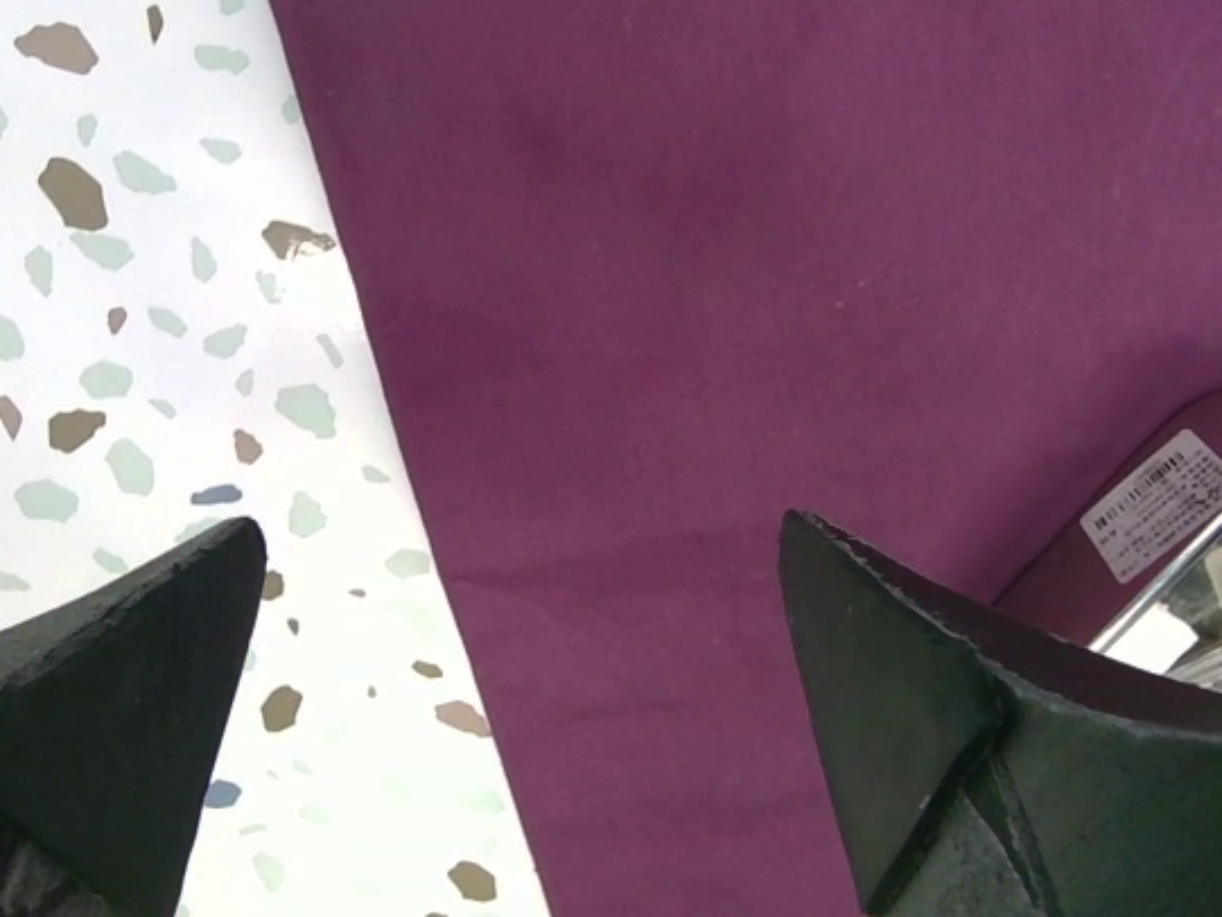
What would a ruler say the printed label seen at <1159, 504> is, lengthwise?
The true length of the printed label seen at <1159, 504>, not its pixel size, is 3.9 cm.
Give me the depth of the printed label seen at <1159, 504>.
Looking through the camera, the printed label seen at <1159, 504> is about 23.8 cm away.
